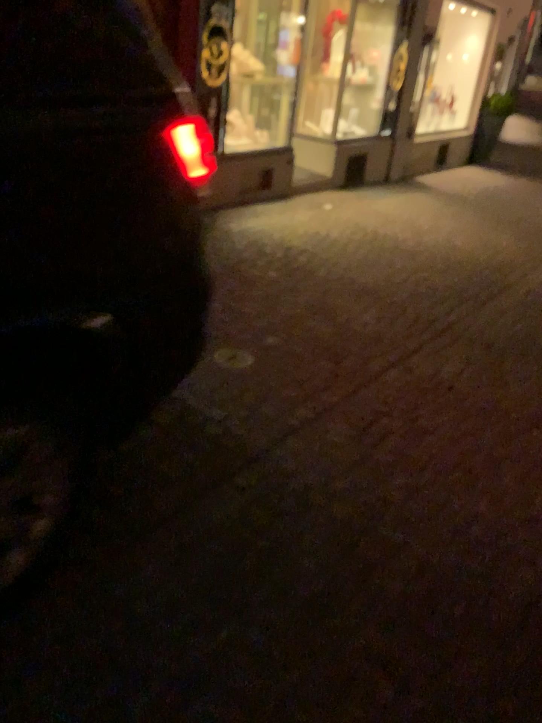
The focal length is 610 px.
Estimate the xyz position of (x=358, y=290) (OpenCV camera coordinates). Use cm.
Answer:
(64, -45, 438)

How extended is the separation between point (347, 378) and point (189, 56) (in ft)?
6.09

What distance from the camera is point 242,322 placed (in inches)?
137

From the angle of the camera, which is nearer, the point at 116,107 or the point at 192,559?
the point at 116,107

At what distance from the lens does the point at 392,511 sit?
2.10m

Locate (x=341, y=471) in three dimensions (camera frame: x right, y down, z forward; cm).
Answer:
(27, 45, 231)

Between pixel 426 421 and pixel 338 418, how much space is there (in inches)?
16.3

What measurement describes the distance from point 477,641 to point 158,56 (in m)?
1.70

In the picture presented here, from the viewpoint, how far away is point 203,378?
283 centimetres

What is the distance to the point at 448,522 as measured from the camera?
2068 millimetres

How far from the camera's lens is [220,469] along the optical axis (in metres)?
2.23

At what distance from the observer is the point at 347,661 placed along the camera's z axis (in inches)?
58.2

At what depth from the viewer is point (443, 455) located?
2.50m

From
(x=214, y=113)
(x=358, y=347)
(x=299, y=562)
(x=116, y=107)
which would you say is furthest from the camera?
(x=358, y=347)

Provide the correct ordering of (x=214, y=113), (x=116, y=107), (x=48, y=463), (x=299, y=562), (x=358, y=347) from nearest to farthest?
(x=116, y=107) → (x=48, y=463) → (x=214, y=113) → (x=299, y=562) → (x=358, y=347)

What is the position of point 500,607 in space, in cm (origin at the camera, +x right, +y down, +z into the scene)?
(65, 71, 171)

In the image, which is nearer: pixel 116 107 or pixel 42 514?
pixel 116 107

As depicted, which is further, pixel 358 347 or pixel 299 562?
pixel 358 347

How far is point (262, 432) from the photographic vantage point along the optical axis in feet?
8.19

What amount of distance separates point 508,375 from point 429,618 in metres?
1.99

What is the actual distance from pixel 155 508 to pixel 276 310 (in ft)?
6.58

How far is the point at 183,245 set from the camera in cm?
158

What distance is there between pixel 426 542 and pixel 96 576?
1023 mm
